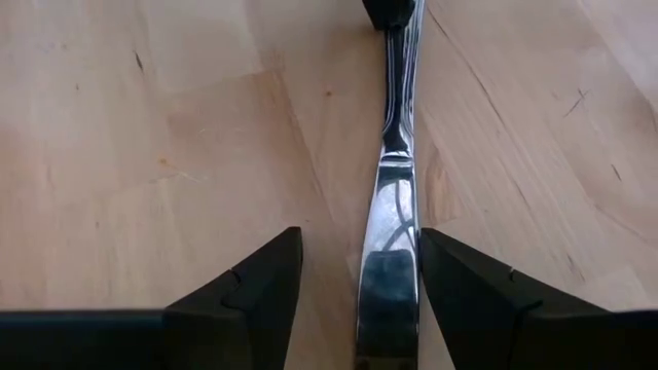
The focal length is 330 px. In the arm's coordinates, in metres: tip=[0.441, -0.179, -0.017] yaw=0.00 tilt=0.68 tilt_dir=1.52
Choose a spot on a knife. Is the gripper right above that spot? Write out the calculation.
Knife: at (391, 247)
Where the gripper would land: (362, 246)
Error right in the image ≈ 0.006 m
Error up in the image ≈ -0.003 m
Image right, in the arm's axes = (cos(yaw), sin(yaw)) = (cos(0.00), sin(0.00)) = (1.000, 0.000)
Image up, in the arm's axes = (-sin(yaw), cos(yaw)) = (0.000, 1.000)
Move = error right · image right + error up · image up = 0.006 · (1.000, 0.000) + (-0.003) · (0.000, 1.000) = (0.006, -0.003) m
Target = tip + move = (0.441, -0.179) + (0.006, -0.003) = (0.447, -0.182) m
Length of the move = √(0.006² + (-0.003)²) = 0.007 m
Lined up (within 0.02 m)? 0.007 < 0.02, so yes
